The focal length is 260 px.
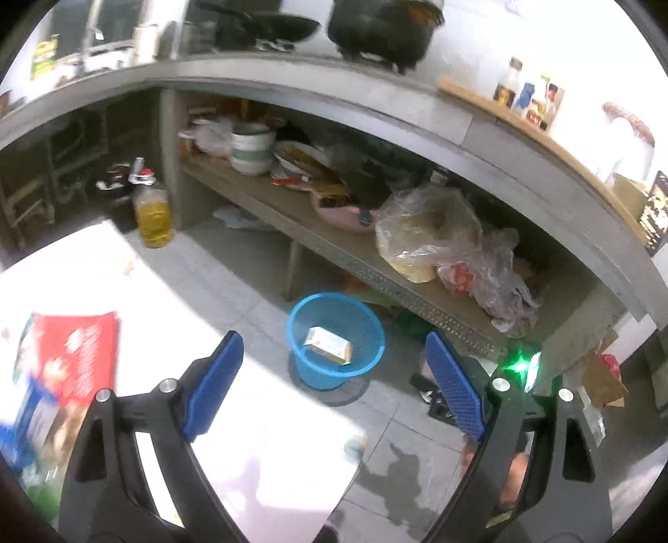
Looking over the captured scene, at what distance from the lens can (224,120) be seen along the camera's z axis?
2.585ft

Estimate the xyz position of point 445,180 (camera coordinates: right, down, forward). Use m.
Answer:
(0.360, -0.280, 0.753)

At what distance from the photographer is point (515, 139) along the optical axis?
25.6 centimetres

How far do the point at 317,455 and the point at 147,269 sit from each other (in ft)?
1.119

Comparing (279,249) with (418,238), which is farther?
(279,249)

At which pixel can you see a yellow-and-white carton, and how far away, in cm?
(329, 346), 71.9 cm

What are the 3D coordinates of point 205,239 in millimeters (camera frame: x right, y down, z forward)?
(-586, -121, 1051)

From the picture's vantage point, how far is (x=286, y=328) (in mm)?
845

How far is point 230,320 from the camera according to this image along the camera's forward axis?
810 millimetres

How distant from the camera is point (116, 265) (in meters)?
0.296

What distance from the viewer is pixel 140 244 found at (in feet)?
3.022

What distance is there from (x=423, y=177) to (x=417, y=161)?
6.0 cm

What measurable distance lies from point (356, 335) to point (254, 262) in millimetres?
537

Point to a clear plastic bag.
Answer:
(443, 238)

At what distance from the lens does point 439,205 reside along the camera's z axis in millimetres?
529

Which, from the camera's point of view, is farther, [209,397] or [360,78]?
[360,78]

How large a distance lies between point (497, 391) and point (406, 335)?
0.920 metres

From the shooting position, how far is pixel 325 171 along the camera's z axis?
0.662 meters

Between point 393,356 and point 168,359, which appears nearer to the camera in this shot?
point 168,359
